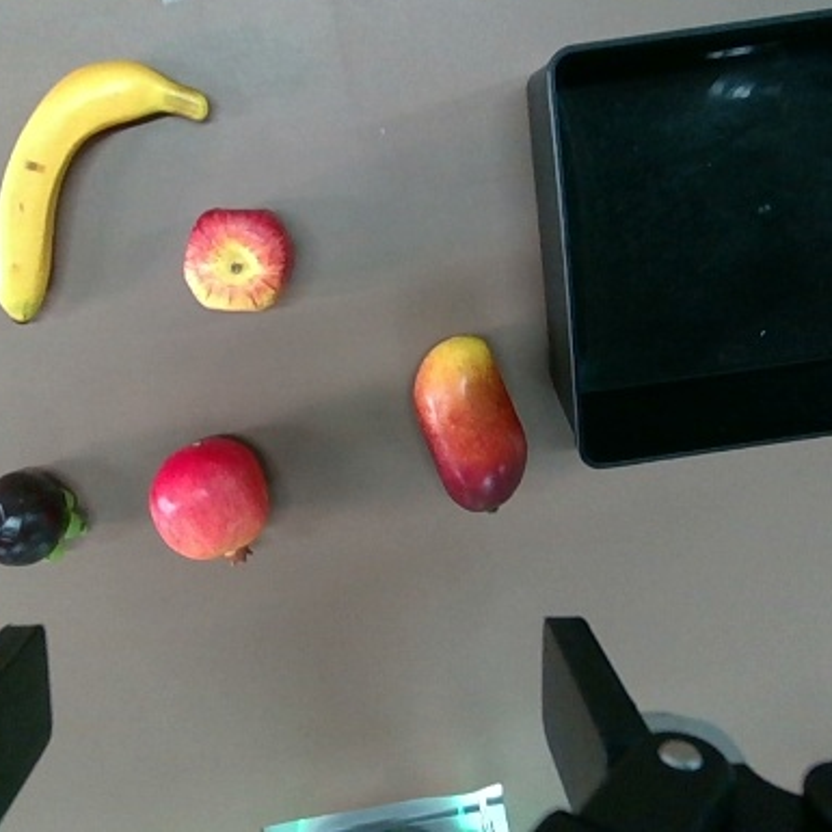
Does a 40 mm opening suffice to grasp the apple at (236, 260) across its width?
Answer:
no
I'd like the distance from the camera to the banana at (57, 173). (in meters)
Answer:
0.516 m
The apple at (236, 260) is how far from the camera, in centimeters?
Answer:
50.1 cm
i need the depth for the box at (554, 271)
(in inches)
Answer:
19.9 in
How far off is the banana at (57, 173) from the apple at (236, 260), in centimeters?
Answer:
12.7 cm
